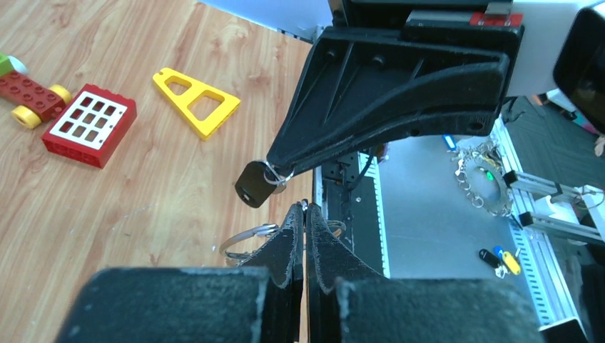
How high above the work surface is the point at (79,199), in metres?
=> 0.000m
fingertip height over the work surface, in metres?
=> 0.287m
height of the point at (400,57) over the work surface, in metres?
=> 0.335m
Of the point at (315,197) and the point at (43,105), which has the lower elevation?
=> The point at (315,197)
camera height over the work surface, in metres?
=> 0.415m
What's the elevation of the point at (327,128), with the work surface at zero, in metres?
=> 0.298m
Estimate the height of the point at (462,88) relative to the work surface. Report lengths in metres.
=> 0.348m
